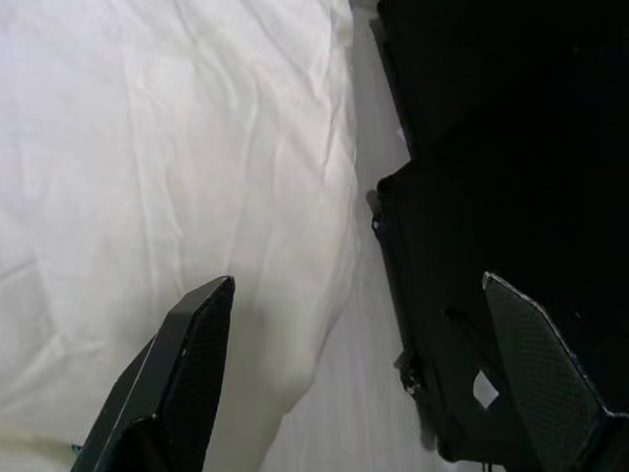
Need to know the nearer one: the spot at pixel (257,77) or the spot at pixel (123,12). the spot at pixel (123,12)
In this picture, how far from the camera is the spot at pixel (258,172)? 20.7 centimeters
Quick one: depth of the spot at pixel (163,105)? 18.7 centimeters
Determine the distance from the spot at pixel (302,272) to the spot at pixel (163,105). 10.3 centimeters
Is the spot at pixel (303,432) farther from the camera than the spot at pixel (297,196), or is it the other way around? the spot at pixel (303,432)
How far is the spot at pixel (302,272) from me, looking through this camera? 22.0 centimeters
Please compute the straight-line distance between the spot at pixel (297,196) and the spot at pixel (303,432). 50.5 centimeters
